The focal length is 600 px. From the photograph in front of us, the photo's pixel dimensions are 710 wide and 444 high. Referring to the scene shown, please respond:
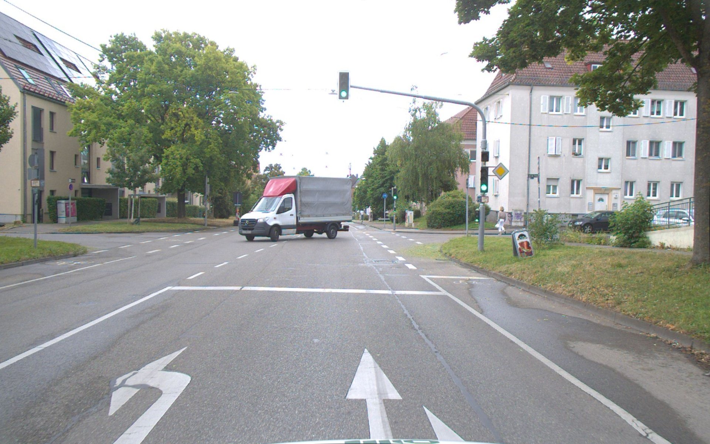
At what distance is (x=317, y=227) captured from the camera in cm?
3231

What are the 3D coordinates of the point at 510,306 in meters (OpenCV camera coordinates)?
(2.62, 1.48, 10.47)

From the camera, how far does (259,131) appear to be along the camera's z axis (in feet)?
162

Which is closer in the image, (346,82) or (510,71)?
(510,71)

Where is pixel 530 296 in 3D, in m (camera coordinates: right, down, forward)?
(3.49, 1.53, 12.28)

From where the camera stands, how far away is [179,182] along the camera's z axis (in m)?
47.8

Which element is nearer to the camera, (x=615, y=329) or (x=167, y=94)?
(x=615, y=329)

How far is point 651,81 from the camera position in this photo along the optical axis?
525 inches

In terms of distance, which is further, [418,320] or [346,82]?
[346,82]

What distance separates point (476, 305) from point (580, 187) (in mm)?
37075

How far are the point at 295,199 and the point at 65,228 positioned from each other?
50.2 ft

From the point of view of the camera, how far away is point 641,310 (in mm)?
8879

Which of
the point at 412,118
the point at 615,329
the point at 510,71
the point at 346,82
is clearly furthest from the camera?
the point at 412,118

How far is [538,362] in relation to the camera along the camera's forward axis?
6.46 m

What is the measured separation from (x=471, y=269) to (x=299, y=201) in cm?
1425

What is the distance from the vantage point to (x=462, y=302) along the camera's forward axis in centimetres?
1100

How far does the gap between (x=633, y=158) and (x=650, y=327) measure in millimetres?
40204

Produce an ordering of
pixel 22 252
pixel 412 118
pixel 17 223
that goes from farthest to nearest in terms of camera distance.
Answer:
pixel 412 118 > pixel 17 223 > pixel 22 252

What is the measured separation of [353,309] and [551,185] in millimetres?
37872

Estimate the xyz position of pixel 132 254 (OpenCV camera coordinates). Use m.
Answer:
(-8.07, 1.22, 21.11)

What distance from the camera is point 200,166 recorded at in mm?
45574

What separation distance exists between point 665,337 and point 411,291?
542 cm

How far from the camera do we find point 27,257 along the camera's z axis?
1724 cm
